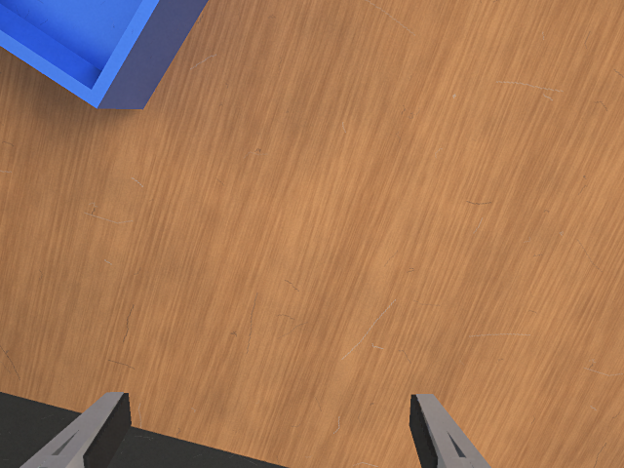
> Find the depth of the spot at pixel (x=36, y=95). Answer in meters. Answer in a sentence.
The z-distance from the camera to the spot at pixel (x=36, y=95) is 0.240 metres.
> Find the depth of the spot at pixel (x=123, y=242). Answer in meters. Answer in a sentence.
The z-distance from the camera to the spot at pixel (x=123, y=242) is 0.259 metres.
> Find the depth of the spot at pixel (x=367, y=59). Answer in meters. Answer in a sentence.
The z-distance from the camera to the spot at pixel (x=367, y=59) is 0.243 metres.
